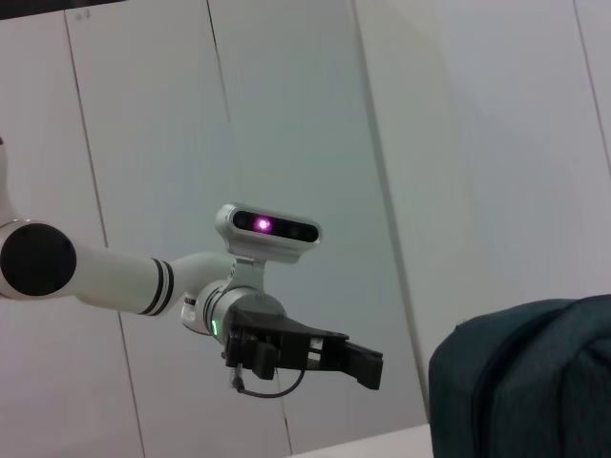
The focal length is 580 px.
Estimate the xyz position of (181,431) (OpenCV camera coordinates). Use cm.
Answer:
(-32.4, 50.1, 145.2)

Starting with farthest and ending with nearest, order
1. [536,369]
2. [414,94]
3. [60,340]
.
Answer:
[60,340] → [414,94] → [536,369]

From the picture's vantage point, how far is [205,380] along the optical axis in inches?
57.22

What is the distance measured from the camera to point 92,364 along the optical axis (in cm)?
143.5

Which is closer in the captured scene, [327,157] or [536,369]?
[536,369]

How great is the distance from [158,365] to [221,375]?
0.157 metres

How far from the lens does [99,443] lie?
143.7cm

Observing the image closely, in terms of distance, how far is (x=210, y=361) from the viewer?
4.766ft

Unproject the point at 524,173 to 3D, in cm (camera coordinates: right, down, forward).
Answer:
(31.5, -8.6, 86.2)

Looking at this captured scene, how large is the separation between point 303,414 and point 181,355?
34.1 cm

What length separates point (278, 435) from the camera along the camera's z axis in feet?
4.828

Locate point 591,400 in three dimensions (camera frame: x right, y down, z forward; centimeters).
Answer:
(15.7, 9.5, 32.8)

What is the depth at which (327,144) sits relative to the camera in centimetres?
146.2

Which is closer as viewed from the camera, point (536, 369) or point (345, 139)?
point (536, 369)

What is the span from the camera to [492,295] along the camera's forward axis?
102.4cm

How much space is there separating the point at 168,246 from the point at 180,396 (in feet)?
1.231

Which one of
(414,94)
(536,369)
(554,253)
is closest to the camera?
(536,369)

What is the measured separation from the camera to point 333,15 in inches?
56.88

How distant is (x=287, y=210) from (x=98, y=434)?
28.47 inches

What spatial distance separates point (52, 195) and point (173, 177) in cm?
29.5

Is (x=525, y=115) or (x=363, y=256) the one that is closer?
(x=525, y=115)

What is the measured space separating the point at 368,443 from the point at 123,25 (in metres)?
1.164

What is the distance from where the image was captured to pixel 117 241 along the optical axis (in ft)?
4.754
